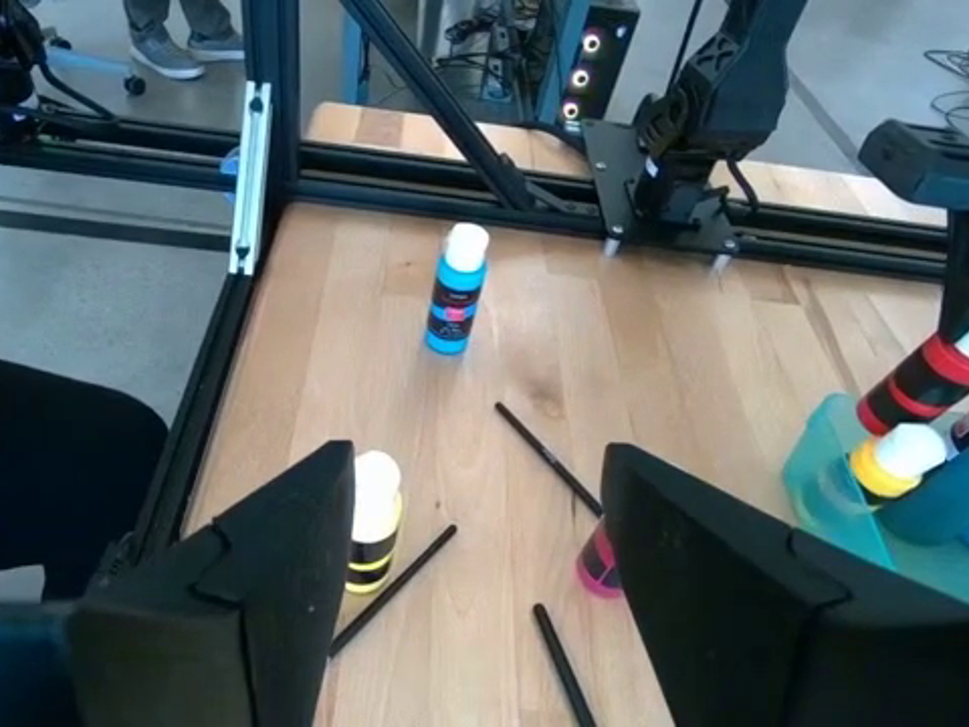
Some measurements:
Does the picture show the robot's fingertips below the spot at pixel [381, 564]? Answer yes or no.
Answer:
no
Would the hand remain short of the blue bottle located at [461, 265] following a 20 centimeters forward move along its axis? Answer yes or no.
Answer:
yes
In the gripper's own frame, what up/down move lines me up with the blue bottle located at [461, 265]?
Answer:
4.0 centimeters down
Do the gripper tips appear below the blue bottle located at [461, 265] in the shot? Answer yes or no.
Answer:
yes
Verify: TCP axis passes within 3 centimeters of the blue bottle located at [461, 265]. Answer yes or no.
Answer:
no
